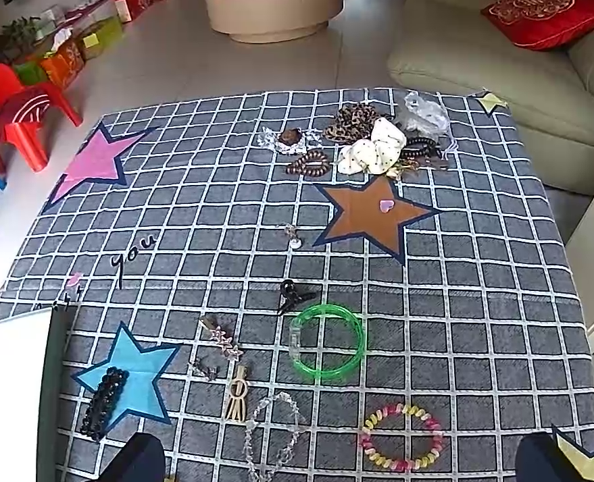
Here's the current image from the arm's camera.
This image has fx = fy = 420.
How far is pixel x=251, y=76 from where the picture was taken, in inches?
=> 75.9
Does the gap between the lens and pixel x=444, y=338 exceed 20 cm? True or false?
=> true
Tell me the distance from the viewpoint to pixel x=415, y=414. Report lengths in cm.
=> 33.9
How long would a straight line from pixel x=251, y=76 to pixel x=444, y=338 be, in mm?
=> 1827
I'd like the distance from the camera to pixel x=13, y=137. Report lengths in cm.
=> 156.3
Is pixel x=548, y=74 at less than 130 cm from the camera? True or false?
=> true
